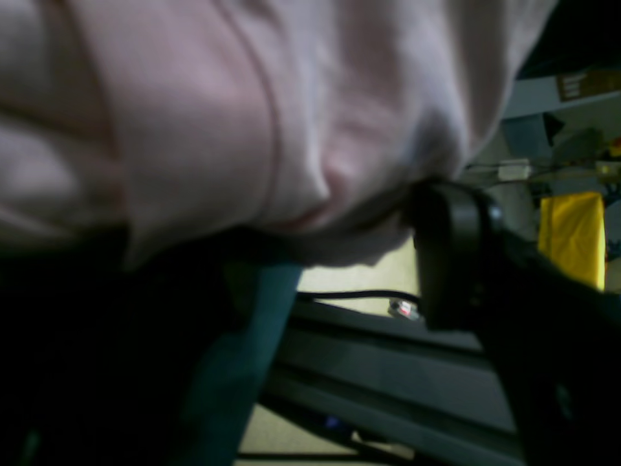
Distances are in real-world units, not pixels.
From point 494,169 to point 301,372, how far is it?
1.846 metres

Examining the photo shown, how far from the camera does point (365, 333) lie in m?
0.195

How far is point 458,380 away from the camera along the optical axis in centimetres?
15.2

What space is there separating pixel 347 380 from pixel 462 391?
0.063m

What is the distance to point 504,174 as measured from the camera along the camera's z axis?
1713 millimetres

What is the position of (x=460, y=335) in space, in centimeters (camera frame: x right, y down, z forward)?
(7.2, 4.9, 16.1)

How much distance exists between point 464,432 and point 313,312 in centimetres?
10.9

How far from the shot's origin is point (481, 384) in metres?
0.145

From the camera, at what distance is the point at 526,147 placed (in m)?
2.858

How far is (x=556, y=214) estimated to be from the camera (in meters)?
1.738

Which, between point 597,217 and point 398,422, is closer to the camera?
point 398,422

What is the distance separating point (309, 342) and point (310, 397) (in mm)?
31

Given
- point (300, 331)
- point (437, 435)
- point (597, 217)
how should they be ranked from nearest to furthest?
point (437, 435), point (300, 331), point (597, 217)

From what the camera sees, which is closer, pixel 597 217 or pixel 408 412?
pixel 408 412

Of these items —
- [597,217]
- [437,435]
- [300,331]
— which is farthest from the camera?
[597,217]

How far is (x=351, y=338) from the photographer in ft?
0.653

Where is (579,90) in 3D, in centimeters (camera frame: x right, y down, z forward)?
(223.0, -118.1, 266.5)

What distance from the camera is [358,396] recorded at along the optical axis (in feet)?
0.596

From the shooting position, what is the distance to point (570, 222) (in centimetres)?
168.2

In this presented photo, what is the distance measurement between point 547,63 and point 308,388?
0.683m

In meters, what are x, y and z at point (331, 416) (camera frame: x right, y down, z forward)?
(0.012, 0.098, 0.187)

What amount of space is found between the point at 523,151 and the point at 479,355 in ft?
10.984
